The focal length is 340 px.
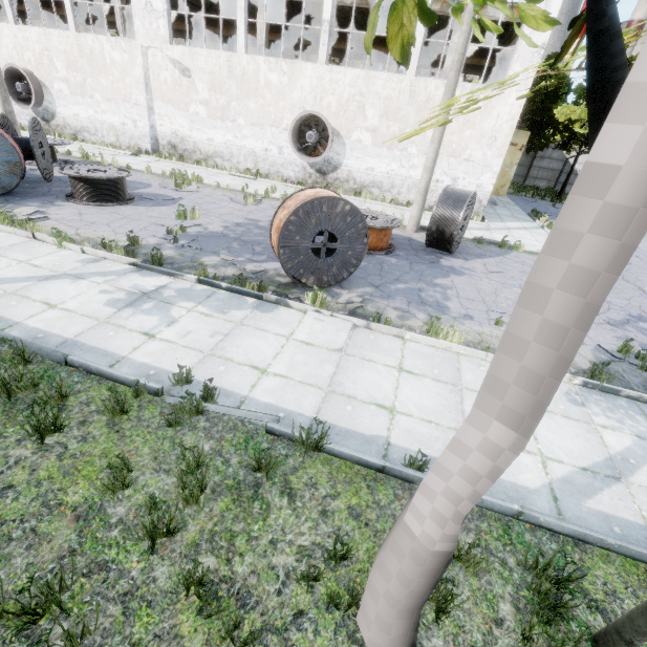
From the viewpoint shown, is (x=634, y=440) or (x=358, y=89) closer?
(x=634, y=440)

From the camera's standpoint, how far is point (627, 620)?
255 centimetres

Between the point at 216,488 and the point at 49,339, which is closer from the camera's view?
the point at 216,488

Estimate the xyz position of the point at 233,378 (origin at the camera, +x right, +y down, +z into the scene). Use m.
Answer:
(-1.33, 0.80, 4.95)

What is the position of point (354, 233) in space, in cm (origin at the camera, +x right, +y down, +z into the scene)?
(70, -199, 739)

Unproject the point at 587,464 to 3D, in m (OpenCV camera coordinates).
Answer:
(3.51, 1.87, 4.45)

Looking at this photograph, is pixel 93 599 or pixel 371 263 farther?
pixel 371 263

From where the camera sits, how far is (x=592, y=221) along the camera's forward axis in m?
0.91

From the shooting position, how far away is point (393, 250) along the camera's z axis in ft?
35.7

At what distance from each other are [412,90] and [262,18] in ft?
31.2

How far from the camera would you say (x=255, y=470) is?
145 inches

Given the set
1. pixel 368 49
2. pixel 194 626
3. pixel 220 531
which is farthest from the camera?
pixel 220 531

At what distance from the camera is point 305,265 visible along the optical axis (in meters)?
7.43

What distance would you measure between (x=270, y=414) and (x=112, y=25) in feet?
158

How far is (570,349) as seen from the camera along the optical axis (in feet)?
3.44

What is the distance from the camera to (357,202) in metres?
16.6

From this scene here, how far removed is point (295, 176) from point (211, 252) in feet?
36.6

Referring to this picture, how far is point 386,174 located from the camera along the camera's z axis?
1679 cm

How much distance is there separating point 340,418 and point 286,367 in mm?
1260

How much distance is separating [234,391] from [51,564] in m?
2.41

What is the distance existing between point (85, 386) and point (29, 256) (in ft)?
16.1

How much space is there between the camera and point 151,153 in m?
19.9

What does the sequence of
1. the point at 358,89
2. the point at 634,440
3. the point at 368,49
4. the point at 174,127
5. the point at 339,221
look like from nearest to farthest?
the point at 368,49 → the point at 634,440 → the point at 339,221 → the point at 358,89 → the point at 174,127
